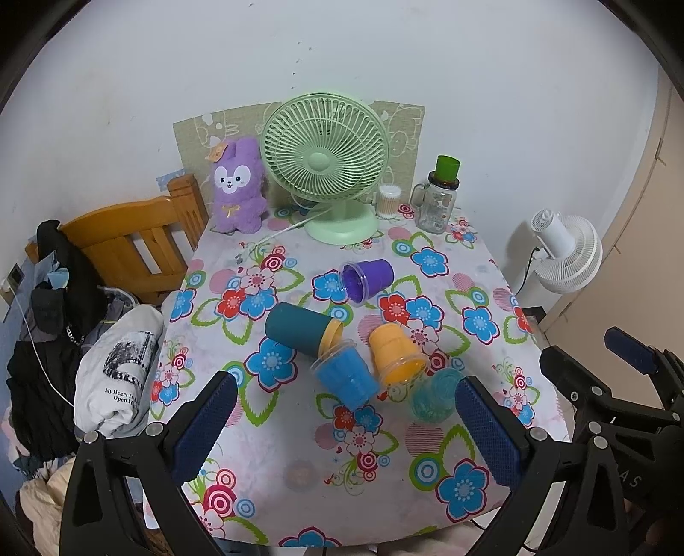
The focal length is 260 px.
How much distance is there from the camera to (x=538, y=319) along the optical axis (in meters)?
1.314

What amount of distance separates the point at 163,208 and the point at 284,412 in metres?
0.596

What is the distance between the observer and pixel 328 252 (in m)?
0.549

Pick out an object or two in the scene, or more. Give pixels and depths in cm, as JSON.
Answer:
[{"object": "yellow cup", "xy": [398, 353], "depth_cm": 33.5}, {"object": "teal cup", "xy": [434, 396], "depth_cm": 28.7}, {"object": "blue cup", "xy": [347, 377], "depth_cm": 32.0}]

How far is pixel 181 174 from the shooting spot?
0.529 metres

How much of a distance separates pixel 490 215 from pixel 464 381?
0.832 meters

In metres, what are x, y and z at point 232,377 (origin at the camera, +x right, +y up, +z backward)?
(-0.050, -0.036, -0.107)

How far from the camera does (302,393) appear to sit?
1.189 feet

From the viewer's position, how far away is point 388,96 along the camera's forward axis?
18.02 inches

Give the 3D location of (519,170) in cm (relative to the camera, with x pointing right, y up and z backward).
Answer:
(53.9, 39.1, -60.3)

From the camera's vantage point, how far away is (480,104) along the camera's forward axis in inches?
18.01

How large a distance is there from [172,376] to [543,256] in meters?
1.031

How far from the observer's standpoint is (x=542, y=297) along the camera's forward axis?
1.207 meters

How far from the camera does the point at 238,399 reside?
0.350 meters

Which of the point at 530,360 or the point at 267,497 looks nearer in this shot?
the point at 267,497

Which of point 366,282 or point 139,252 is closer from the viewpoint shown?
point 366,282

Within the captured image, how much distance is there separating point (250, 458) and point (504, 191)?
91.9 centimetres

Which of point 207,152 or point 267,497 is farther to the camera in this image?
point 207,152
